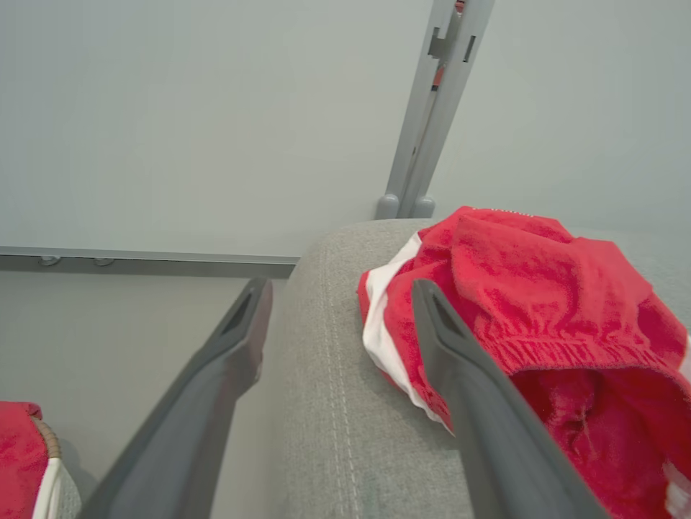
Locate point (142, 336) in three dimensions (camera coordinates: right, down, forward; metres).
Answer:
(-0.352, 0.134, 0.594)

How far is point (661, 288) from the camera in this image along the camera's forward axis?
0.316 metres

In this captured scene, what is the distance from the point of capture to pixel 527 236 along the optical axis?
0.635 ft

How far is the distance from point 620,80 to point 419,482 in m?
0.678

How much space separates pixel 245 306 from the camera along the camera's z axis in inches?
3.74

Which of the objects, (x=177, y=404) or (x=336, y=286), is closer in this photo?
(x=177, y=404)

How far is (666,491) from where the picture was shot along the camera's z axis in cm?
15.6

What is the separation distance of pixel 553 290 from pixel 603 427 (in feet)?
0.234

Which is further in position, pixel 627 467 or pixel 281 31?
pixel 281 31

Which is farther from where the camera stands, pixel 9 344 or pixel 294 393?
pixel 9 344

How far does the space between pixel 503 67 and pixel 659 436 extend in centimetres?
52.5

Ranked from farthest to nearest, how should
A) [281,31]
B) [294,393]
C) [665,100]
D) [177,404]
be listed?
[665,100]
[281,31]
[294,393]
[177,404]

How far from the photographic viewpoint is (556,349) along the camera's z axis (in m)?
0.152

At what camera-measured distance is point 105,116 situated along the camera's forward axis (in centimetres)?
48.7

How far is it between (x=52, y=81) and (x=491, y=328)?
61.1 centimetres

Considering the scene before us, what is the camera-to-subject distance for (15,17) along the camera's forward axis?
395 millimetres

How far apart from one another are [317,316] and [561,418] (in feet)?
0.573

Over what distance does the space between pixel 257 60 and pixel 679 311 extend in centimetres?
53.9

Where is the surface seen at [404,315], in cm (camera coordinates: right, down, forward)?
(3.4, 3.2, 20.4)

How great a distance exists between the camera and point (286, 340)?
30.8cm

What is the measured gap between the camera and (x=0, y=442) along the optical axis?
30.9 centimetres

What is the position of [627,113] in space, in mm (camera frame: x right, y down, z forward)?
(475, -246, 598)

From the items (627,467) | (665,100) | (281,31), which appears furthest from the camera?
(665,100)
